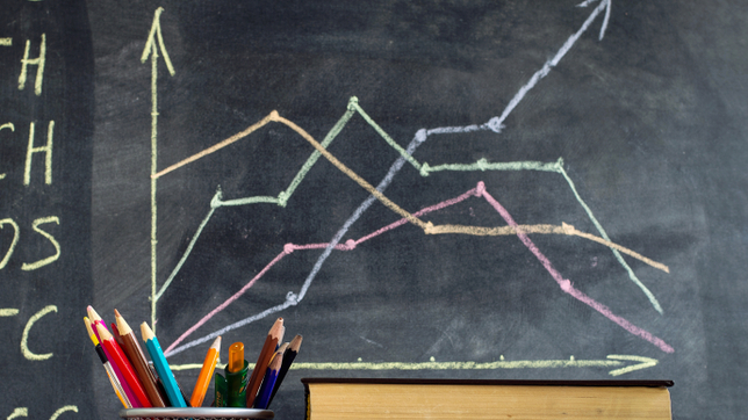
Prompt: camera to the hardcover book located at (487, 406) distance pls
[m]
Response: 0.632

